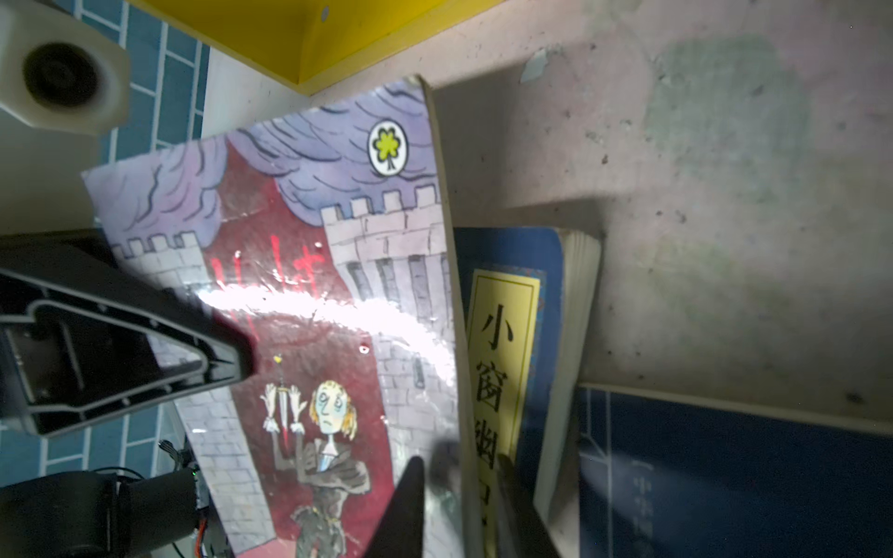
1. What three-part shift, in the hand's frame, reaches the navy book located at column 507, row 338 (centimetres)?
Right: 1.9 centimetres, up: 2.8 centimetres and forward: 2.4 centimetres
